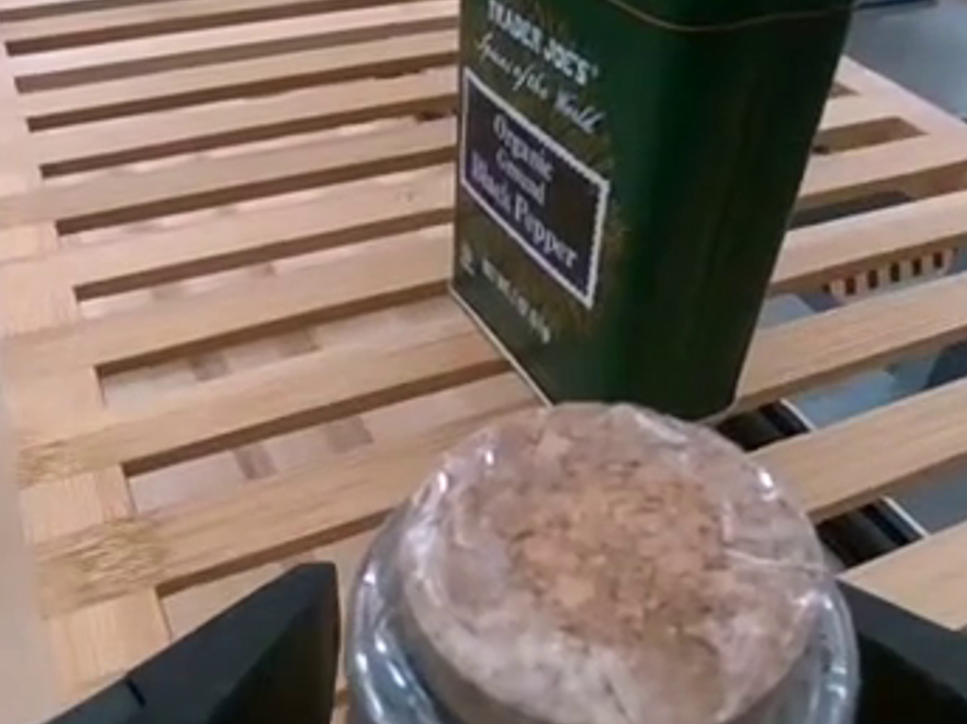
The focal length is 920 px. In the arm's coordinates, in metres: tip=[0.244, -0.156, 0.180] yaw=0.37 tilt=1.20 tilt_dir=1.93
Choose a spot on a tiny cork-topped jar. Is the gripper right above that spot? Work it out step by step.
Tiny cork-topped jar: at (593, 545)
Where the gripper would land: (537, 704)
Error right in the picture ≈ -0.002 m
Error up in the picture ≈ -0.023 m, ignoring height (the point only appears above the landing spot because of the viewpoint)
Picture right, in the arm's axes = (cos(yaw), sin(yaw)) = (cos(0.37), sin(0.37)) = (0.932, 0.362)
Picture up, in the arm's axes = (-sin(yaw), cos(yaw)) = (-0.362, 0.932)
Move = error right · picture right + error up · picture up = -0.002 · (0.932, 0.362) + (-0.023) · (-0.362, 0.932) = (0.006, -0.022) m
New position = tip + move = (0.244, -0.156) + (0.006, -0.022) = (0.250, -0.178) m
Distance to move = √(0.006² + (-0.022)²) = 0.023 m
Lined up (within 0.02 m)? 0.023 ≥ 0.02, so no
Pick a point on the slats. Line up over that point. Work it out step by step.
Slats: at (917, 404)
Where the gripper would land: (537, 704)
Error right in the picture ≈ 0.073 m
Error up in the picture ≈ 0.065 m
Picture right, in the arm's axes = (cos(yaw), sin(yaw)) = (cos(0.37), sin(0.37)) = (0.932, 0.362)
Picture up, in the arm's axes = (-sin(yaw), cos(yaw)) = (-0.362, 0.932)
Move = error right · picture right + error up · picture up = 0.073 · (0.932, 0.362) + 0.065 · (-0.362, 0.932) = (0.045, 0.087) m
New position = tip + move = (0.244, -0.156) + (0.045, 0.087) = (0.289, -0.069) m
Distance to move = √(0.045² + 0.087²) = 0.098 m
Lined up already (within 0.02 m)? 0.098 ≥ 0.02, so no
